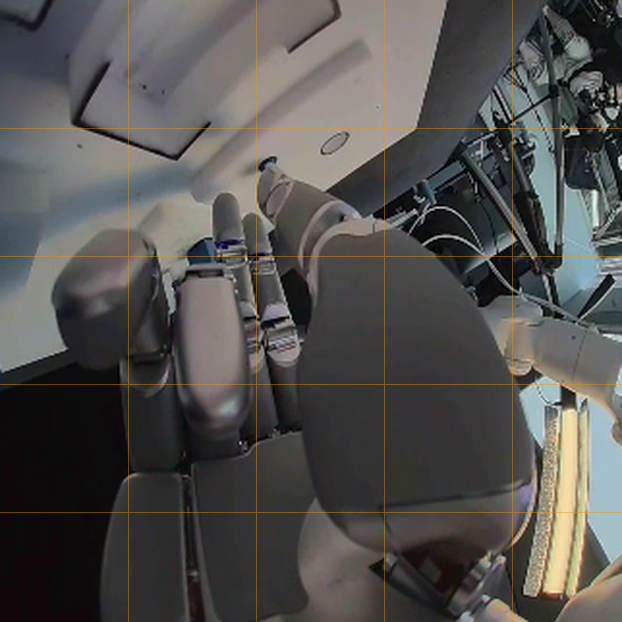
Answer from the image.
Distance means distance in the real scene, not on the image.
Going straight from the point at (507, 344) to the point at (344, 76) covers 19 inches.
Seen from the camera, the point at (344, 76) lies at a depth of 4 inches.
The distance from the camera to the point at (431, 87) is 7 inches.
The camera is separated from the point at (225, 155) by 5 inches.
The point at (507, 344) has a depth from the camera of 16 inches.
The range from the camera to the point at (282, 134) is 5 inches.
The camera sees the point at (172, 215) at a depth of 5 inches.
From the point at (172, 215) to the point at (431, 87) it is 8 inches.
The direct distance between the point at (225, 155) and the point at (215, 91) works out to 2 inches.
